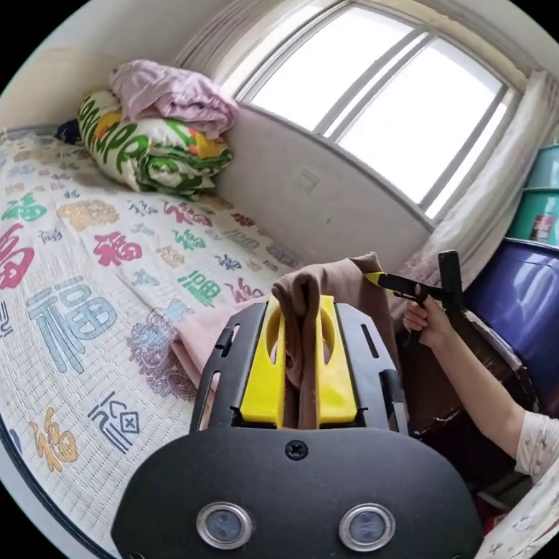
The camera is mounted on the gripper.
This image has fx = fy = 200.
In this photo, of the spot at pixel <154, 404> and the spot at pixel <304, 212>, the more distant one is the spot at pixel <304, 212>.
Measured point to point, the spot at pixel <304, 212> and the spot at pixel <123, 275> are 72.7 cm apart.
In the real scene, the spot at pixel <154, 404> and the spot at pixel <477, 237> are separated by 93.7 cm, point to point.
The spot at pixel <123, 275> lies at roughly 31.2 cm from the camera.
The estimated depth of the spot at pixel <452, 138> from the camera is 65.2 cm.
